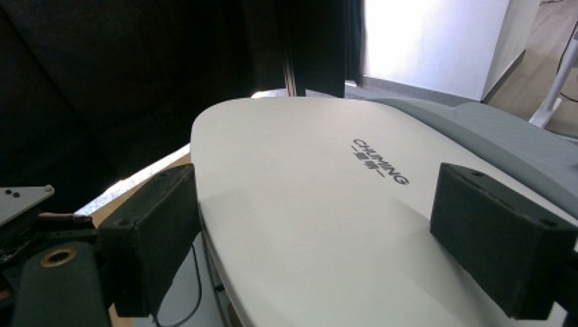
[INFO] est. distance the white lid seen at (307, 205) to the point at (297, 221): 0.012m.
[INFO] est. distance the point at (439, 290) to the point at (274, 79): 1.688m.
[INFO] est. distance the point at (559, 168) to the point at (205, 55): 1.417m.
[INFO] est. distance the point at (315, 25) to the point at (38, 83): 1.129m.
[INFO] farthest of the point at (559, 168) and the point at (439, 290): The point at (559, 168).
